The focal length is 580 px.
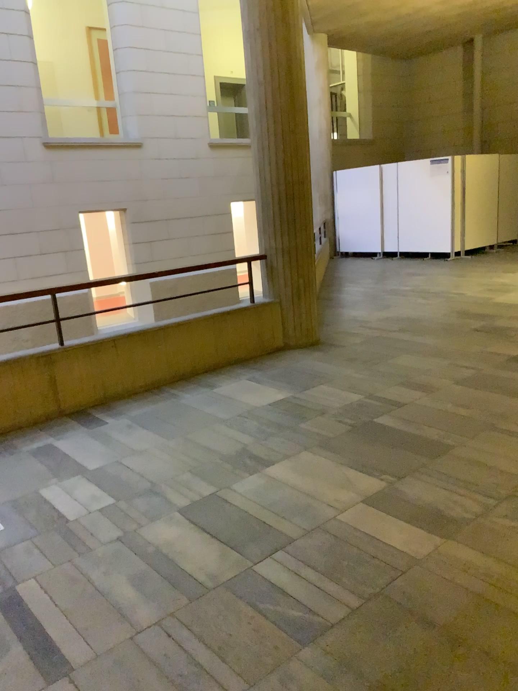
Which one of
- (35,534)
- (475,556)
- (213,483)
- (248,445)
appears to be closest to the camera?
(475,556)

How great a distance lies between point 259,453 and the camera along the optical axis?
10.9 feet

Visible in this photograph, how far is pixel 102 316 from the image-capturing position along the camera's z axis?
4.51 meters

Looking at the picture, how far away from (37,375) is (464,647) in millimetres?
3260

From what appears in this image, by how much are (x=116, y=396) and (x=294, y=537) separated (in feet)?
7.96

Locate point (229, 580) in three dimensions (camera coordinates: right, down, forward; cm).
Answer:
(-11, 93, 221)

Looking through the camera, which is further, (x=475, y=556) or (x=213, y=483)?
(x=213, y=483)

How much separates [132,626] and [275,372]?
298cm

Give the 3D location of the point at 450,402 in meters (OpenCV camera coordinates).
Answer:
(1.29, 0.43, 3.86)

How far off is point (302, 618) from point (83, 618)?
0.79m

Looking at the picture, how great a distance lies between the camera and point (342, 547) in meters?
2.36

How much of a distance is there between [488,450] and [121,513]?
1941 millimetres

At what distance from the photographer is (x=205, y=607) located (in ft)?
6.80

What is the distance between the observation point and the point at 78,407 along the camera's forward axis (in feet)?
14.1

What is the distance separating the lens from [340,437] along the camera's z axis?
3449 millimetres

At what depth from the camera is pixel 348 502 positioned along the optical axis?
2.71m

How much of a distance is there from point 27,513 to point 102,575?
0.76 m

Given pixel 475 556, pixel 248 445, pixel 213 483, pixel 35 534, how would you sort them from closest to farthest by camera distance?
1. pixel 475 556
2. pixel 35 534
3. pixel 213 483
4. pixel 248 445

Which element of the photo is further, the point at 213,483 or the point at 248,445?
the point at 248,445

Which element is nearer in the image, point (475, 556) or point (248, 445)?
point (475, 556)

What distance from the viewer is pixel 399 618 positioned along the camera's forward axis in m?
1.95

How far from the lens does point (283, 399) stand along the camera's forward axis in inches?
165

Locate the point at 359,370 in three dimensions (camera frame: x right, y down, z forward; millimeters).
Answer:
(829, 262, 4723)
